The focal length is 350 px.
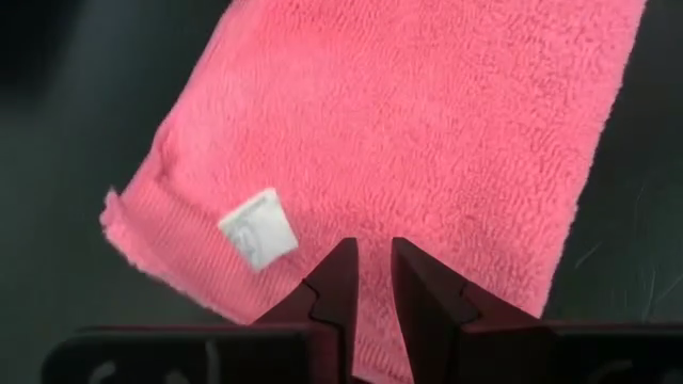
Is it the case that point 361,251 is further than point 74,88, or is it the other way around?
point 74,88

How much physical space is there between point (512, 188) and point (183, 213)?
0.394 ft

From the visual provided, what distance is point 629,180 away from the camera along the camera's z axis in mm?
137

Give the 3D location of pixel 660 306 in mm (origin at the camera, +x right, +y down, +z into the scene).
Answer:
(116, 41, 126)

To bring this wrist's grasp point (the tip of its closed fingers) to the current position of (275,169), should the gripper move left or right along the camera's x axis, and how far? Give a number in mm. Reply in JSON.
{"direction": "left", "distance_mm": 35}

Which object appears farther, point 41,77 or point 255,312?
point 41,77

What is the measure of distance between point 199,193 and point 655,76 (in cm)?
19.3

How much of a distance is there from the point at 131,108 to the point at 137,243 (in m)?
0.061

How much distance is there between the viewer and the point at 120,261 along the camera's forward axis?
0.424 feet

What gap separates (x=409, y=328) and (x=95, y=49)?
6.84 inches

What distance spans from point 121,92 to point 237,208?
3.11 inches

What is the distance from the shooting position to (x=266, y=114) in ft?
0.435

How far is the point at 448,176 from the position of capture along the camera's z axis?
5.01 inches

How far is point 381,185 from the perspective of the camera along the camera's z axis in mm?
126

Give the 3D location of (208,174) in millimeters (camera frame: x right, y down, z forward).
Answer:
(-50, -8, 128)

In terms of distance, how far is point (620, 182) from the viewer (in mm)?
137

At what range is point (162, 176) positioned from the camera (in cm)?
12.8

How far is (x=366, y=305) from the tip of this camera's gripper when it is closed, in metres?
0.020

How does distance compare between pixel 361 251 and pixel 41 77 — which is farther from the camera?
pixel 41 77

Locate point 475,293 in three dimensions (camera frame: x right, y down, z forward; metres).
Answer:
(0.026, 0.020, 0.069)

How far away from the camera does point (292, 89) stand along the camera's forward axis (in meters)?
0.134

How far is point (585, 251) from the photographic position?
0.130 m

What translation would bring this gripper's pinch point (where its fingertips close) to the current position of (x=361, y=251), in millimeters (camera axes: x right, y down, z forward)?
(-4, 0, 12)

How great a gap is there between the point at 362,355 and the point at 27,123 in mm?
165

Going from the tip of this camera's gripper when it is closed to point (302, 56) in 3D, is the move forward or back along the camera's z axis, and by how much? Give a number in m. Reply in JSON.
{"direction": "forward", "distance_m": 0.027}
